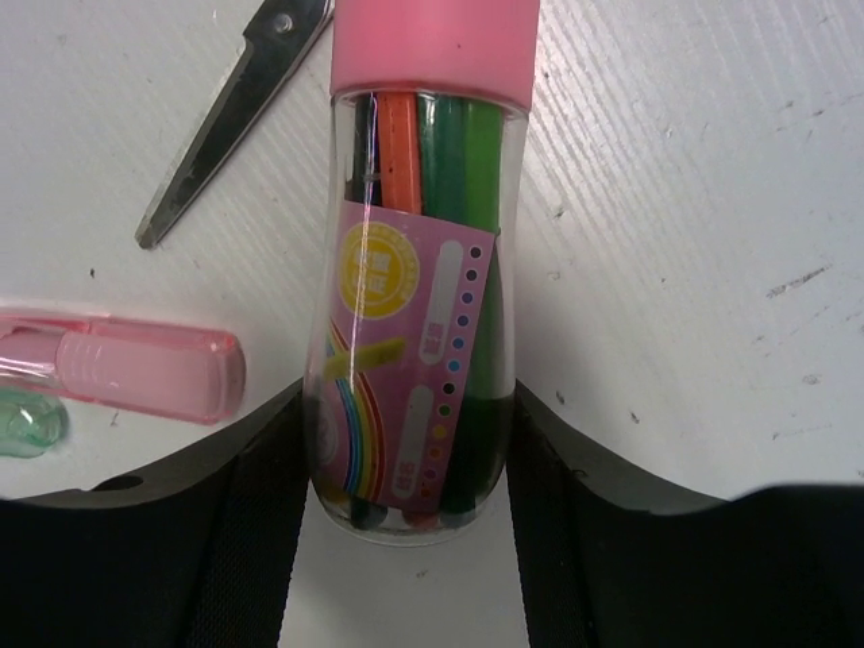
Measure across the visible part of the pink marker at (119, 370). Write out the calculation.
Actual size ≈ 2.5 cm
Edges: (115, 406), (125, 321)
Apparent size = √((125 − 115)² + (406 − 321)²) = 86 px
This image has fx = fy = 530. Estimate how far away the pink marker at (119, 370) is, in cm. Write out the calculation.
Depth = focal length × actual size ÷ apparent size = 530 × 2.5 ÷ 86 = 15.4 cm
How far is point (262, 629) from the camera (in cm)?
10.2
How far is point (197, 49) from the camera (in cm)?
13.5
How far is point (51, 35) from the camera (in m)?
0.137
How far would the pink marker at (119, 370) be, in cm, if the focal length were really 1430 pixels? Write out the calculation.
Depth = focal length × actual size ÷ apparent size = 1430 × 2.5 ÷ 86 = 41.6 cm
